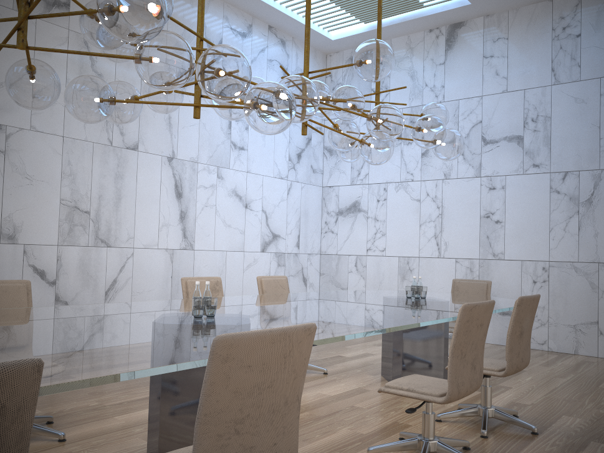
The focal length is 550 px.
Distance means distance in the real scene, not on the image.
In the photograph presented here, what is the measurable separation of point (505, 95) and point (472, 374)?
6082mm

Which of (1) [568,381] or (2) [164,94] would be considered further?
(1) [568,381]

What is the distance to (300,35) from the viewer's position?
955cm

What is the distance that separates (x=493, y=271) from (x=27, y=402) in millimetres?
7800

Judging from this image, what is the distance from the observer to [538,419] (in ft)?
14.2

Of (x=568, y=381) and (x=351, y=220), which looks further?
(x=351, y=220)

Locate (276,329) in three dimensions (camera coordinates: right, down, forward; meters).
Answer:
(-0.08, 0.34, 1.79)

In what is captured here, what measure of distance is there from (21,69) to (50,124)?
140 inches

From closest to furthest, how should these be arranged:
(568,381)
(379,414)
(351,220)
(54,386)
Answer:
(54,386) → (379,414) → (568,381) → (351,220)

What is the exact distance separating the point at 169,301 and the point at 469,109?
19.9ft

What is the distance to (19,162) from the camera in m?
5.99

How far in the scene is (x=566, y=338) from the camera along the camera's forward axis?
296 inches

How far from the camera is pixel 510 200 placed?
810 cm

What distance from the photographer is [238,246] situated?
337 inches

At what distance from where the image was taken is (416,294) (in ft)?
18.0

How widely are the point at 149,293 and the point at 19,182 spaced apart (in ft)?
7.05

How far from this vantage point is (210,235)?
8108mm

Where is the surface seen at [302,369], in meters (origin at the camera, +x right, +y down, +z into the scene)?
(0.00, 0.51, 1.97)

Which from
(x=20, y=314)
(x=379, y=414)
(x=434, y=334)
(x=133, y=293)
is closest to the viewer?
(x=20, y=314)

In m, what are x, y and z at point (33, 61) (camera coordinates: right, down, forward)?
(-1.47, -0.90, 3.04)

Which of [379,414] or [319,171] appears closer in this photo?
[379,414]

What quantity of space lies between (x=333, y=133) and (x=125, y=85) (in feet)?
5.76

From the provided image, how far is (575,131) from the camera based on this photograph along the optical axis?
299 inches
